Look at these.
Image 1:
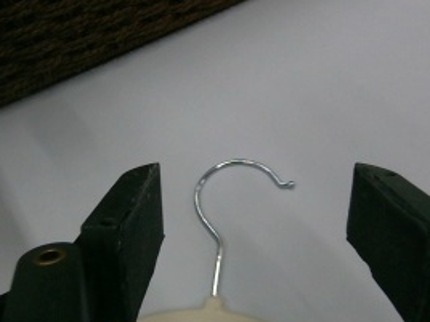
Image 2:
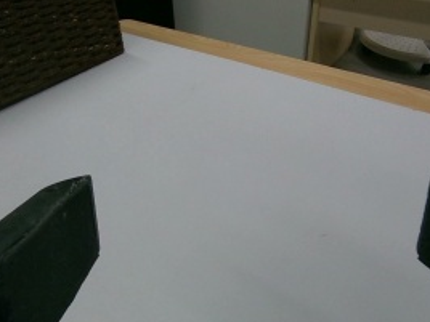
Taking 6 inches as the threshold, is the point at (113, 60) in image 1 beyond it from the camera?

Yes.

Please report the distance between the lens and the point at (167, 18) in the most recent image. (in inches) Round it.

61 inches.

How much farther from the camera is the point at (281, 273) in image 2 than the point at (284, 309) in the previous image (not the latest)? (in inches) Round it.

4 inches.

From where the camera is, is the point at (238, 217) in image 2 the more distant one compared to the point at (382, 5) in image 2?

No.

